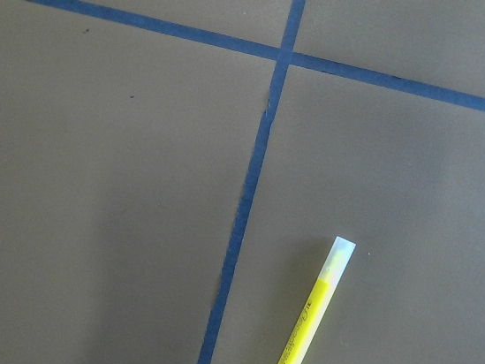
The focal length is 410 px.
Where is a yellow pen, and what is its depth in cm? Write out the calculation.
Pixel: (312, 318)
Edge pixels: (299, 315), (319, 324)
Size in pixels = √((319 - 299)² + (324 - 315)²) = 22 px
Real size ≈ 1.6 cm
Depth = focal length · real size / size in pixels = 410 · 1.6 / 22 = 29.8 cm
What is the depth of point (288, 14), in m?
0.321
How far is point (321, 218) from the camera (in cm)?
32.0
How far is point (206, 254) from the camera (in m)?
0.323
